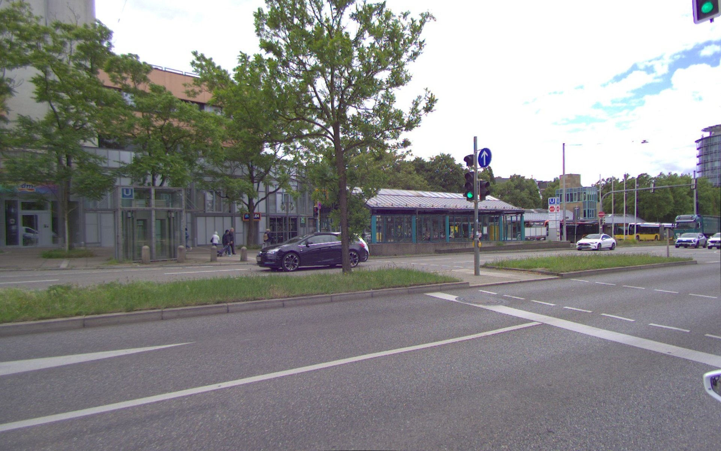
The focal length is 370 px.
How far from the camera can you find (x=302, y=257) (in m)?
14.1

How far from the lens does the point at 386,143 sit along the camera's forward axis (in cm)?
1008

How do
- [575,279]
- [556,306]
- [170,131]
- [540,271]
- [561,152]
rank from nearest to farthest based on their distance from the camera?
[556,306] < [575,279] < [540,271] < [170,131] < [561,152]

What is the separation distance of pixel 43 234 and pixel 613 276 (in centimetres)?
3419

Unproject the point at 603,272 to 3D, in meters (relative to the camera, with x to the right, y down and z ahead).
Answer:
(7.95, 1.40, 12.23)

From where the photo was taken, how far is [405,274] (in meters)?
8.89

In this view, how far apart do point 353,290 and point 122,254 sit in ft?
47.7

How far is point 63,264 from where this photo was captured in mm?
15400

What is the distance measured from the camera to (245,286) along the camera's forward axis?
281 inches

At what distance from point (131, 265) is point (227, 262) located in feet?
12.8

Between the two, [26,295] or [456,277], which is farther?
[456,277]

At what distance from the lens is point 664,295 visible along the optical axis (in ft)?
26.9

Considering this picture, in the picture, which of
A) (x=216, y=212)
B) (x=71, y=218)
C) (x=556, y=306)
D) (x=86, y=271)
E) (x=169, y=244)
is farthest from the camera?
(x=216, y=212)

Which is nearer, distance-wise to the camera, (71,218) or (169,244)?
(169,244)

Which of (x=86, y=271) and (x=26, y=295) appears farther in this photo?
(x=86, y=271)

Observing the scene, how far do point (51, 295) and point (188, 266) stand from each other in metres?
9.46

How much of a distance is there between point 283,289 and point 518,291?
17.5ft

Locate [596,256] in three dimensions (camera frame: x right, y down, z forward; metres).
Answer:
(9.22, 1.05, 14.58)

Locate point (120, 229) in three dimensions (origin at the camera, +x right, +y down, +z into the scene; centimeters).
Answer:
(-1162, 6, 1772)

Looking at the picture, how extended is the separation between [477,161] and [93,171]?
75.7 feet

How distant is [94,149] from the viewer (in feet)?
92.3

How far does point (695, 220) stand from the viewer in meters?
47.8

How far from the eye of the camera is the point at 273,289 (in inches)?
285
